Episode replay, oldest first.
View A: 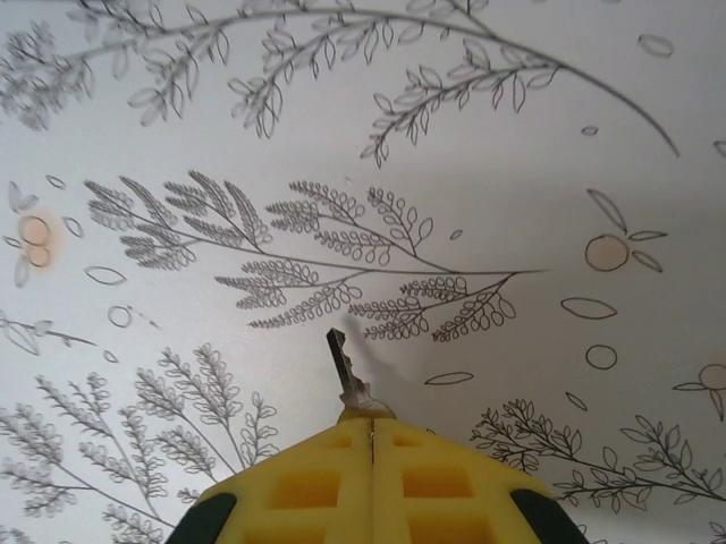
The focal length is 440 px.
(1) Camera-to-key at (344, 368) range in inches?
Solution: Roughly 4.2 inches from the viewpoint.
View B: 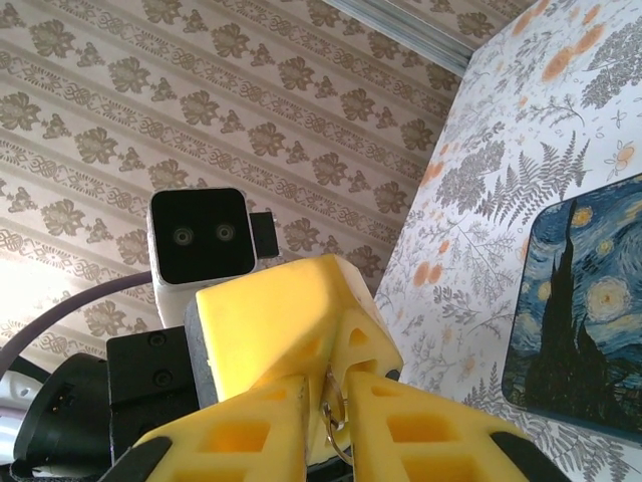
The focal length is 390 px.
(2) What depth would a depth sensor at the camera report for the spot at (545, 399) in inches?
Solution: Roughly 7.8 inches from the viewpoint.
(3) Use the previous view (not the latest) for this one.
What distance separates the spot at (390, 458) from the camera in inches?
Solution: Roughly 2.9 inches.
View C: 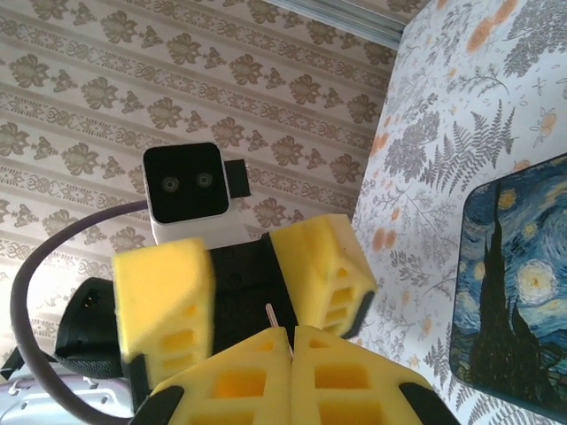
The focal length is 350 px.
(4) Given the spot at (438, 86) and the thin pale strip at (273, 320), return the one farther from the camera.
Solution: The spot at (438, 86).
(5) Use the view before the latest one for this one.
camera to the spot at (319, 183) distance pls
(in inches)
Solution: The camera is 30.5 inches from the spot at (319, 183).
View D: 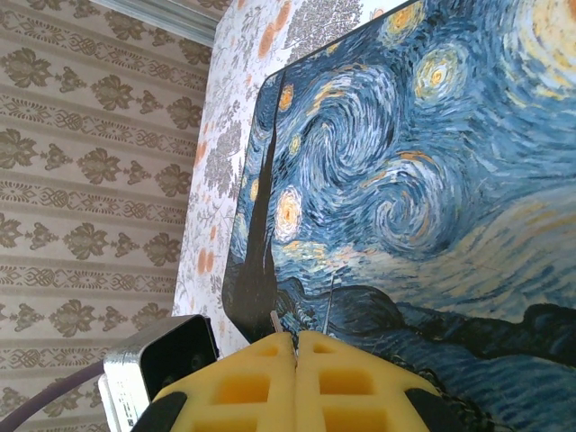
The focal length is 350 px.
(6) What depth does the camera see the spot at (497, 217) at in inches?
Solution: The camera is 2.9 inches from the spot at (497, 217).
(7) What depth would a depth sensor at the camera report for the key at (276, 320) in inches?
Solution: 5.4 inches, roughly.
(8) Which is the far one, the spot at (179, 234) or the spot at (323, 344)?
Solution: The spot at (179, 234) is more distant.
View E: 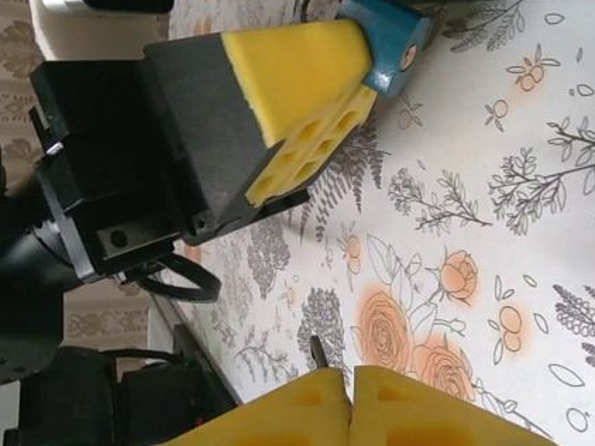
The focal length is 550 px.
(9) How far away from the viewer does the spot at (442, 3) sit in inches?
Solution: About 7.2 inches.
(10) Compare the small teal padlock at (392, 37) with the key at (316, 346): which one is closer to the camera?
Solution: The small teal padlock.
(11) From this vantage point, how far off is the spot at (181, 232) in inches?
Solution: I'd estimate 7.4 inches.
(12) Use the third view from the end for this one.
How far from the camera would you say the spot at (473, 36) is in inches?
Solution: Roughly 17.1 inches.
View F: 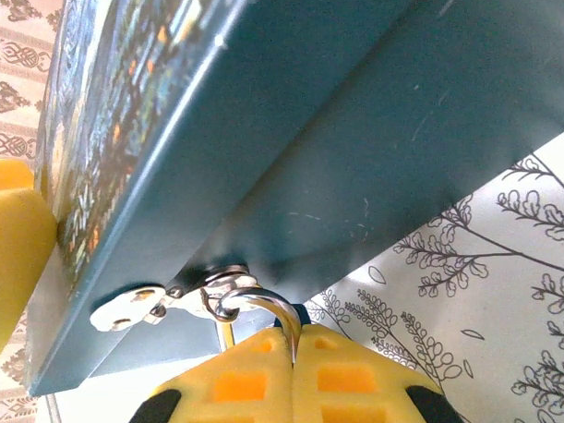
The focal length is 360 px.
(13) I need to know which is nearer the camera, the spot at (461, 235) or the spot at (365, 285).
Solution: The spot at (461, 235) is the nearer one.
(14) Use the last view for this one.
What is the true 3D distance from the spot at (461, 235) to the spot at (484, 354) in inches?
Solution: I'd say 1.1 inches.
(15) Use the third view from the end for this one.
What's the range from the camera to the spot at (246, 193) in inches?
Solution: About 7.1 inches from the camera.
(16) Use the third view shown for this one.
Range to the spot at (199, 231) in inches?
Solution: The spot at (199, 231) sits about 7.4 inches away.
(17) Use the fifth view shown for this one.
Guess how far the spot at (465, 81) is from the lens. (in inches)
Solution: It's about 7.0 inches away.
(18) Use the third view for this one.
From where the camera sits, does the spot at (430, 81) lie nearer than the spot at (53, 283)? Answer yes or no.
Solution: yes
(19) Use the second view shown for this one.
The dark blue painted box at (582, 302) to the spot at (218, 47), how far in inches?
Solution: About 29.3 inches, straight-line.
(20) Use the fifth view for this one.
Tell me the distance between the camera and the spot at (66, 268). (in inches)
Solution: 9.2 inches.
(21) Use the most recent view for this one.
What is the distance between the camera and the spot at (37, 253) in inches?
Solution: I'd say 3.5 inches.
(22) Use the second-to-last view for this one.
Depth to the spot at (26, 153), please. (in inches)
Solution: The spot at (26, 153) sits about 27.5 inches away.
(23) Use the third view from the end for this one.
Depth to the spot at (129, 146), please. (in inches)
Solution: Estimated at 26.6 inches.
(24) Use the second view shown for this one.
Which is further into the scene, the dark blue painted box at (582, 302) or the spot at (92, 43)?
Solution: The spot at (92, 43) sits farther back.
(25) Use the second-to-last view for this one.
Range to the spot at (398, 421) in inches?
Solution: Looks like 2.9 inches.
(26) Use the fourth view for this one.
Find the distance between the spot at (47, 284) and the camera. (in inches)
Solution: That's 24.2 inches.
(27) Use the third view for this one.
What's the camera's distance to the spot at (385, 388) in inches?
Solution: The camera is 2.4 inches from the spot at (385, 388).
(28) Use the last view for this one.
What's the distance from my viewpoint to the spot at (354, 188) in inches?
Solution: Close to 2.8 inches.
